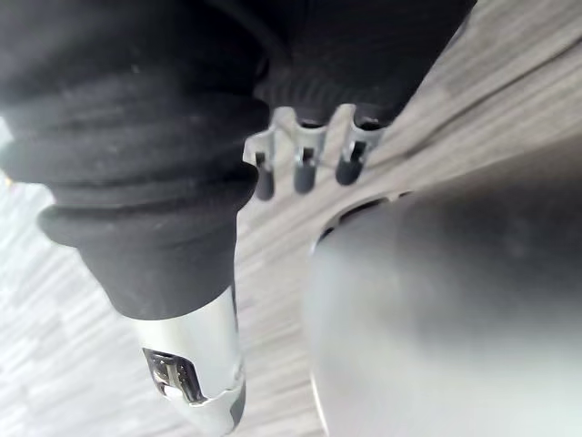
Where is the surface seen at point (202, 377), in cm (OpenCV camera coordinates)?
(-2.3, 4.2, 7.7)

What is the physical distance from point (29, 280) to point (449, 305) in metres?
1.483

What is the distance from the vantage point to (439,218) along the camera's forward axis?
0.094 meters

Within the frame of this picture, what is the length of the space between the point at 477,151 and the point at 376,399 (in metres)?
0.509

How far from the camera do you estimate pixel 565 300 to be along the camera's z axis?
8.3 cm

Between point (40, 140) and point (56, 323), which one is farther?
point (56, 323)

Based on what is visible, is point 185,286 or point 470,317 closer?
point 185,286

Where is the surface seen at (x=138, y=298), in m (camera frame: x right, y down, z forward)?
(-0.034, 0.017, 0.065)

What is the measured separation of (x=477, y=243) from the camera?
0.098 metres

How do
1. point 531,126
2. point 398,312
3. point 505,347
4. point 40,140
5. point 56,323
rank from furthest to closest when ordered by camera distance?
1. point 56,323
2. point 531,126
3. point 398,312
4. point 505,347
5. point 40,140

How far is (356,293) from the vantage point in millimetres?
128

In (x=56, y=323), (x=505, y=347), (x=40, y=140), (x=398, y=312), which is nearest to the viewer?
(x=40, y=140)

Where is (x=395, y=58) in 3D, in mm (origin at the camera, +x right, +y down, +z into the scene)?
(27, -40, 65)

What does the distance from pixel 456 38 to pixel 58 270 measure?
135.4cm

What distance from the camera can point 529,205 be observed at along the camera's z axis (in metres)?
0.106

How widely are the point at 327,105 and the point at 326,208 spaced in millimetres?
510

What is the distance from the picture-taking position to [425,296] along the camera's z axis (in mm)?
116

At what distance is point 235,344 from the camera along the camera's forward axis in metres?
0.085

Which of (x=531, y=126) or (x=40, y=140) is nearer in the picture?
(x=40, y=140)

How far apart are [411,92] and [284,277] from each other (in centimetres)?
55.5

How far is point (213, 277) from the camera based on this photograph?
2.72 inches

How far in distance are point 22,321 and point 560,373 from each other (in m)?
1.571

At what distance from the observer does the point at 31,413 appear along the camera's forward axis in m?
1.027
